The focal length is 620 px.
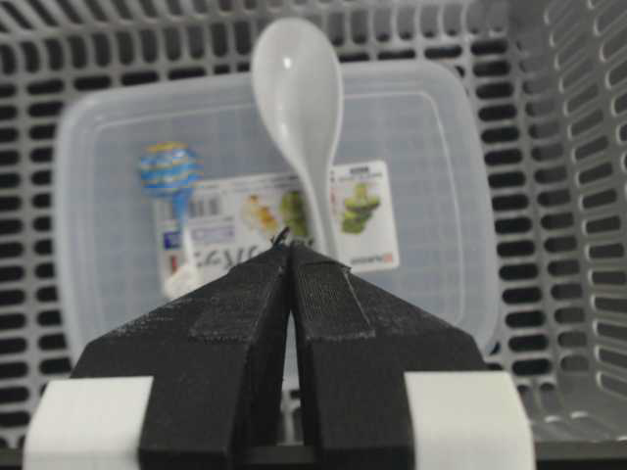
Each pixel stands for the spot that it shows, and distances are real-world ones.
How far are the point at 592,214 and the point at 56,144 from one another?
0.936 ft

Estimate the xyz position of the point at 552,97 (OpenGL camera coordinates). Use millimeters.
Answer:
(149, 80, -370)

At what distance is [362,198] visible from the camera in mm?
304

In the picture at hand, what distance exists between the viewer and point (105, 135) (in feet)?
1.012

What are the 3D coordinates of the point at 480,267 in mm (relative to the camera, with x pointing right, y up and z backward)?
(87, -18, -304)

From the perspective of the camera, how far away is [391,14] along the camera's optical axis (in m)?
0.359

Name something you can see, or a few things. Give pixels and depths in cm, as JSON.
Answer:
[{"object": "chinese spoon", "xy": [299, 117], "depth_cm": 29.8}]

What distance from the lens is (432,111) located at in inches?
12.33

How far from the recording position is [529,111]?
1.263ft

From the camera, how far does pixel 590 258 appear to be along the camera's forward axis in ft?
1.144

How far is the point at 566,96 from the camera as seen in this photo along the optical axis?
0.357 meters

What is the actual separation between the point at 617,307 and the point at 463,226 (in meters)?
0.101

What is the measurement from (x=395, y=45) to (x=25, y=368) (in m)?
0.279

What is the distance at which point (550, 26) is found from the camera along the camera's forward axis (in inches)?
14.16

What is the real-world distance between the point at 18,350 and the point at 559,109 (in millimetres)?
333
